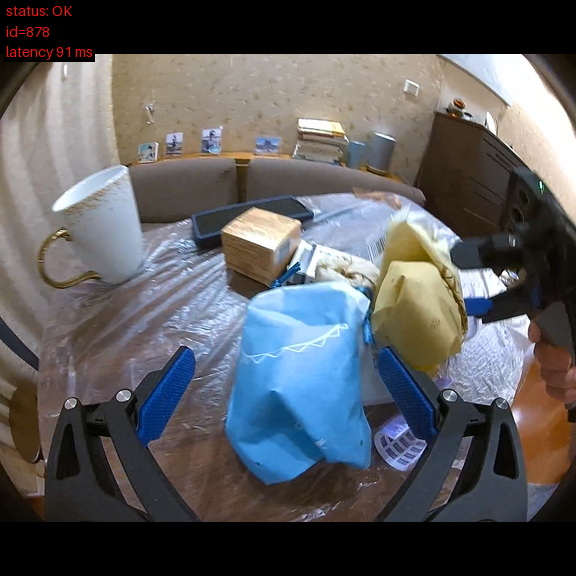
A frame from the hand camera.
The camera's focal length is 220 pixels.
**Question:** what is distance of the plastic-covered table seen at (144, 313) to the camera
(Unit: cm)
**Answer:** 17.9 cm

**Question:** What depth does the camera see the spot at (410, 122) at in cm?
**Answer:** 85.6 cm

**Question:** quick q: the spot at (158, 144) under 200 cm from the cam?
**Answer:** Yes

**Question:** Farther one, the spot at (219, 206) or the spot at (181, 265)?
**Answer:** The spot at (219, 206)

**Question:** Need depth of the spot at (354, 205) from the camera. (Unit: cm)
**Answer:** 35.3 cm

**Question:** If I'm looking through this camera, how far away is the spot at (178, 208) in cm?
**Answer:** 103.7 cm

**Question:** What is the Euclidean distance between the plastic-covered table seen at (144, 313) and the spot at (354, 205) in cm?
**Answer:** 35.1 cm

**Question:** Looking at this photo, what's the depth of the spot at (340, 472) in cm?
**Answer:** 10.9 cm

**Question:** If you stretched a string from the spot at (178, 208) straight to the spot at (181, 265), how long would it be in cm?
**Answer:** 102.1 cm

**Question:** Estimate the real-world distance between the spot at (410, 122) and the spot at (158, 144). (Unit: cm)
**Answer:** 153.4 cm

